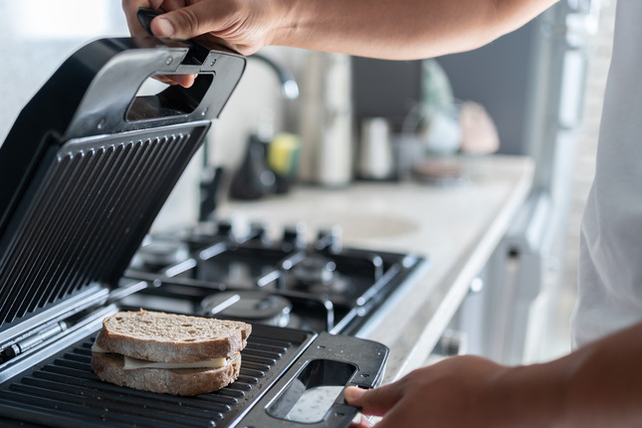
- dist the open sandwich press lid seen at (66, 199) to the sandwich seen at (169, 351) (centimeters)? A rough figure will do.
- approximately 15 centimeters
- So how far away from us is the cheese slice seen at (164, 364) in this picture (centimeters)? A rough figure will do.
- approximately 94 centimeters
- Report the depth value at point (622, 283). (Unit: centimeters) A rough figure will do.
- approximately 100 centimeters
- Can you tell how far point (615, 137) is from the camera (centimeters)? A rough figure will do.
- approximately 101 centimeters
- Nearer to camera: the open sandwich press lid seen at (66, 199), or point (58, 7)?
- the open sandwich press lid seen at (66, 199)
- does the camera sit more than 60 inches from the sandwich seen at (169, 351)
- no
